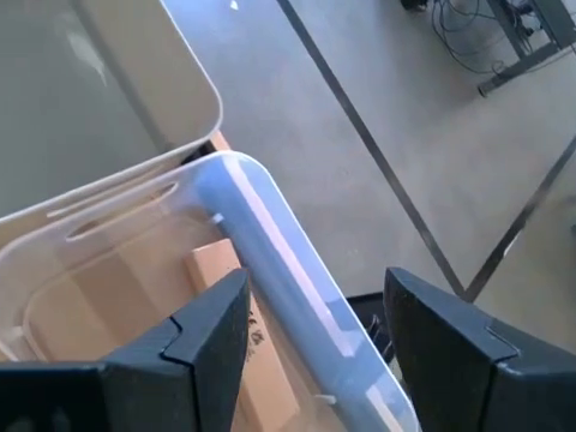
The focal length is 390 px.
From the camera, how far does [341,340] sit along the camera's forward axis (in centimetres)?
24.7

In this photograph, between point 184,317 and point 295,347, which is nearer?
point 184,317

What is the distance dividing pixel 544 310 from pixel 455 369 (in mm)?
2653

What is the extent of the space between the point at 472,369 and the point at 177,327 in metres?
0.052

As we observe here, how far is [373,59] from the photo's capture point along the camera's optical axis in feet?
6.625

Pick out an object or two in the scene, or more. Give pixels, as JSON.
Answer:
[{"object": "pale block", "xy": [220, 267]}, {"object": "clear bin", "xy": [267, 288]}]

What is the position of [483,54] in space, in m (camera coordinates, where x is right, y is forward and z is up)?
(1.357, 2.708, 1.124)

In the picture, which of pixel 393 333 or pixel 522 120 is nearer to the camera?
pixel 393 333

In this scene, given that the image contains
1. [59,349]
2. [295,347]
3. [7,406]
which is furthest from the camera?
[295,347]

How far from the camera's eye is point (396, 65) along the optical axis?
2.131 m

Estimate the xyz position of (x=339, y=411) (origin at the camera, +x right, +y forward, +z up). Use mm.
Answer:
(37, 281, -141)

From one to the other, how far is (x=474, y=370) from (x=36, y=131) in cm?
25.8

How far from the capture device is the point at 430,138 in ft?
6.876

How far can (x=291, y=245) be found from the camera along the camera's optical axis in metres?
0.234

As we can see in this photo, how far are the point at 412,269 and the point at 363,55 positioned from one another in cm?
109.7

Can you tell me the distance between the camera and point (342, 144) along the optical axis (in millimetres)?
1682

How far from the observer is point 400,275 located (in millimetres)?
99

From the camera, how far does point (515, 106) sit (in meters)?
2.865
